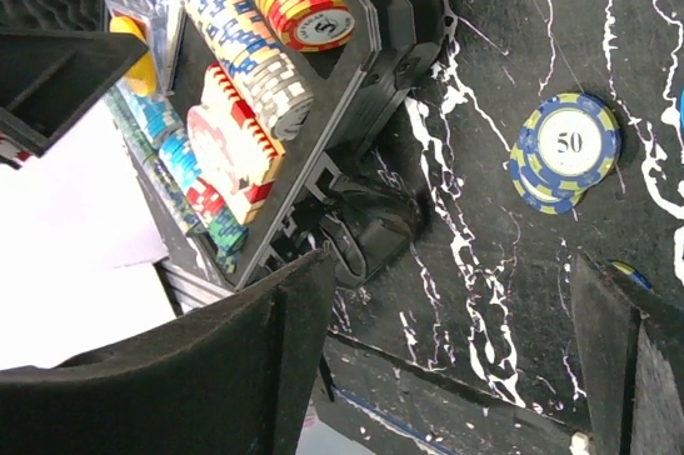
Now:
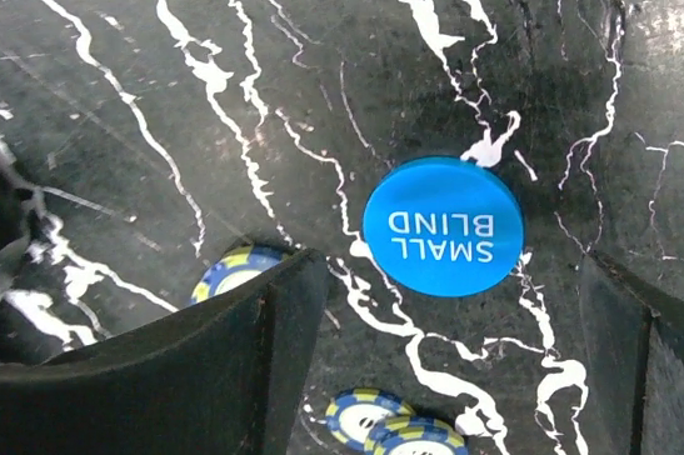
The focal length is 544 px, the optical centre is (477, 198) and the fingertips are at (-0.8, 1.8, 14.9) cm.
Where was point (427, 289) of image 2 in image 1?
out of view
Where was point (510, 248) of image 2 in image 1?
out of view
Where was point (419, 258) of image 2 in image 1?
out of view
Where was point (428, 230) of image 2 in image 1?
out of view
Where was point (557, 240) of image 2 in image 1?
out of view
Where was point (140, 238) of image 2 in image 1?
[505, 70]
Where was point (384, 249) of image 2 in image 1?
out of view
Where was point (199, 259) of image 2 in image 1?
[539, 98]
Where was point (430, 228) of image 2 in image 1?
out of view
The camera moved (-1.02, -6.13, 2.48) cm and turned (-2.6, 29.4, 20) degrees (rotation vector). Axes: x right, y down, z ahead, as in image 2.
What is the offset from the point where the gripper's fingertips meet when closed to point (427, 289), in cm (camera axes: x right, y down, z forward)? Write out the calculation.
Same point in image 1: out of view, so can't triangulate
Estimated depth ≈ 18.0 cm
Right of the camera = (x − centre x) × depth ÷ focal length = (427 − 477) × 18.0 ÷ 544 = -1.7 cm
Down from the camera = (y − centre y) × depth ÷ focal length = (289 − 198) × 18.0 ÷ 544 = 3.0 cm
Offset = (right, down, depth) − fingertips = (-1.7, 3.0, 18.0) − (-0.8, 1.8, 14.9) = (-0.9, 1.2, 3.1) cm
If I closed now, would that point be between the fingertips? no
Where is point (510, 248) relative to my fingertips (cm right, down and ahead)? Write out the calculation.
Same point in image 1: out of view, so can't triangulate
Estimated depth ≈ 16.8 cm
Right of the camera = (x − centre x) × depth ÷ focal length = (510 − 477) × 16.8 ÷ 544 = 1.0 cm
Down from the camera = (y − centre y) × depth ÷ focal length = (248 − 198) × 16.8 ÷ 544 = 1.5 cm
Offset = (right, down, depth) − fingertips = (1.0, 1.5, 16.8) − (-0.8, 1.8, 14.9) = (1.8, -0.3, 1.9) cm
If I closed now, would that point be between the fingertips? maybe
